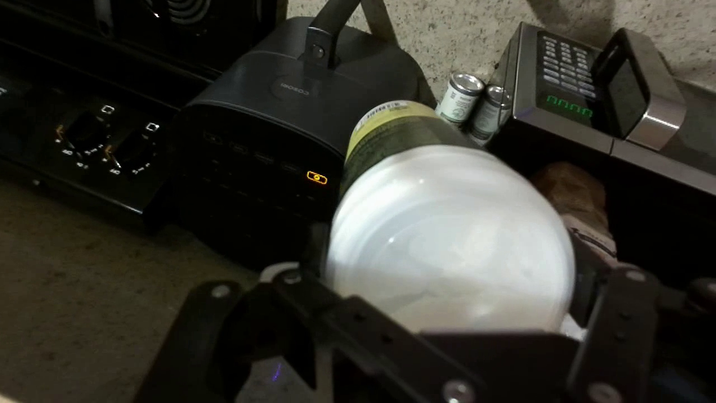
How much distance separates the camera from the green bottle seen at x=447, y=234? 0.127m.
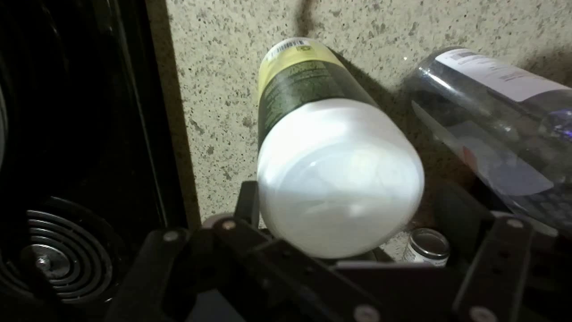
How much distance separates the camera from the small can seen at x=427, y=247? 0.428m.
